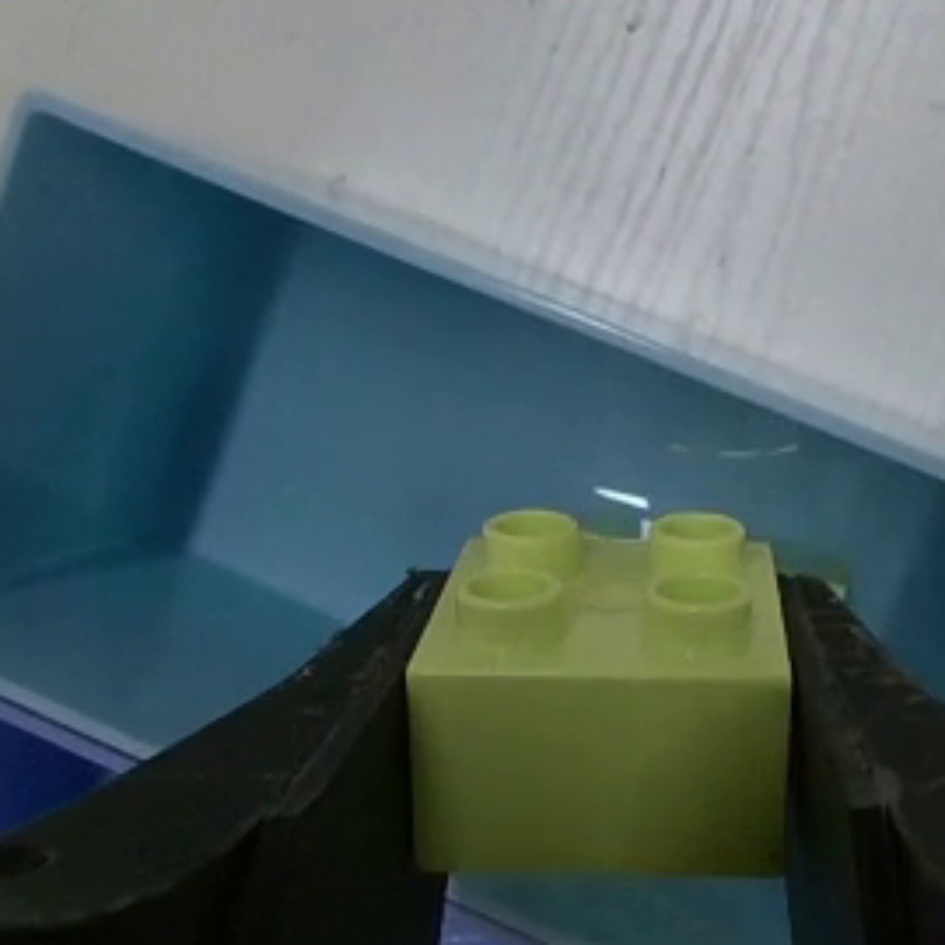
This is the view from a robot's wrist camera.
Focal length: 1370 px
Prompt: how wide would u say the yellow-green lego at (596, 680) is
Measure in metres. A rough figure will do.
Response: Around 0.03 m, I'd say.

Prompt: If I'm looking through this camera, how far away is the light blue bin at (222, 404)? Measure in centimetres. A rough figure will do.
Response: It's roughly 24 cm from the lens.

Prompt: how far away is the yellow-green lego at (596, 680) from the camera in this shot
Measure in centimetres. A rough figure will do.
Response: Its depth is about 11 cm.

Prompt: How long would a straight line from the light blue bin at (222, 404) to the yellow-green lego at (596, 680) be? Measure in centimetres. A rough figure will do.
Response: Roughly 15 cm.

